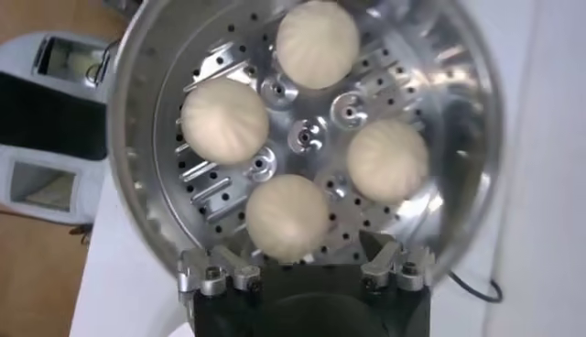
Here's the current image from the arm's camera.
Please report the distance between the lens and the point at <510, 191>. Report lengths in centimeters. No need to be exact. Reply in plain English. The camera depth at the point at <510, 191> is 47 centimeters.
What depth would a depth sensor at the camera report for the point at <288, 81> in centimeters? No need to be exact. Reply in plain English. From the viewpoint of this photo, the point at <288, 81> is 29 centimeters away.
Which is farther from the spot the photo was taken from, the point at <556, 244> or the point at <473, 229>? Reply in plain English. In terms of distance to the camera, between the point at <556, 244> and the point at <473, 229> the larger belongs to the point at <556, 244>.
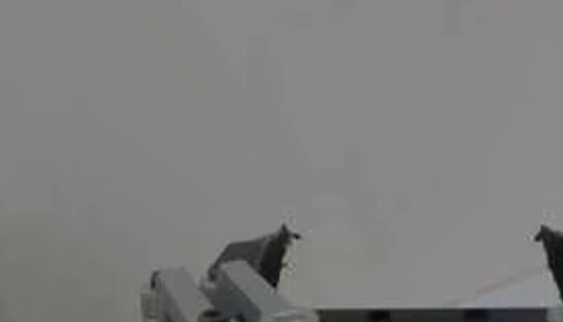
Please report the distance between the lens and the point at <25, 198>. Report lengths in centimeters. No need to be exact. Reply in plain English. The camera depth at the point at <25, 198> is 70 centimeters.
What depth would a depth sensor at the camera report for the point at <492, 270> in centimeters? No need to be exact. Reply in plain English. From the viewpoint of this photo, the point at <492, 270> is 68 centimeters away.
